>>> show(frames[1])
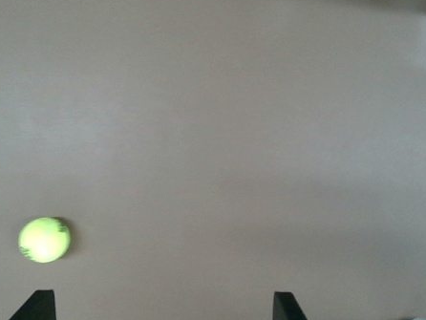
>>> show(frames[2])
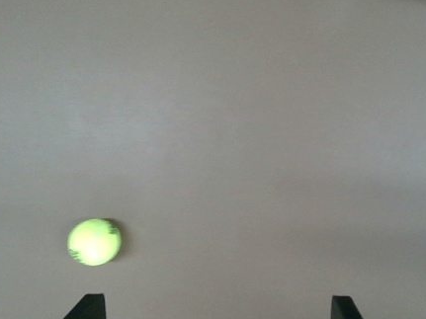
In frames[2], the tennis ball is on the left.
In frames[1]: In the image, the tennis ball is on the left.
